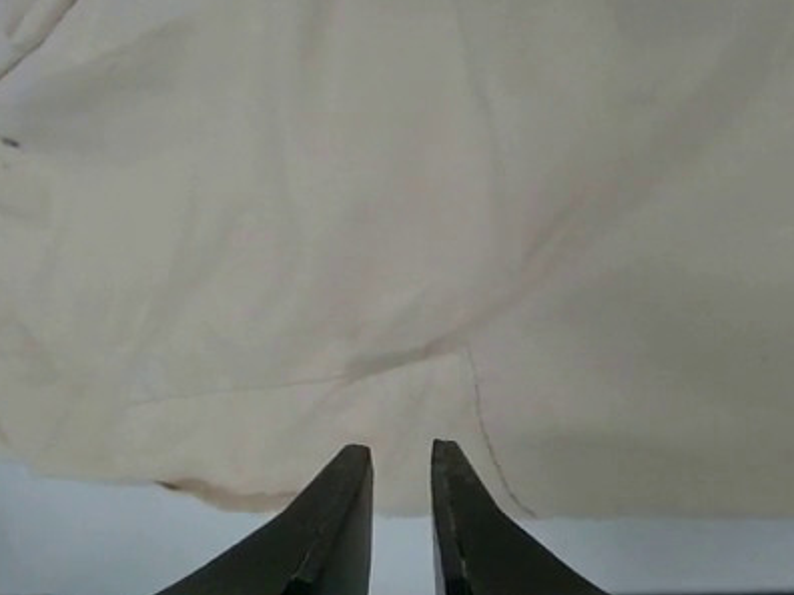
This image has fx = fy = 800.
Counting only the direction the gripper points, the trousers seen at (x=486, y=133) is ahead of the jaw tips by 12.8 centimeters.
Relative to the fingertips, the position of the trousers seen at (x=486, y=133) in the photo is higher.
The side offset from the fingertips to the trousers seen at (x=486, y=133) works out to 2.3 centimeters to the right.
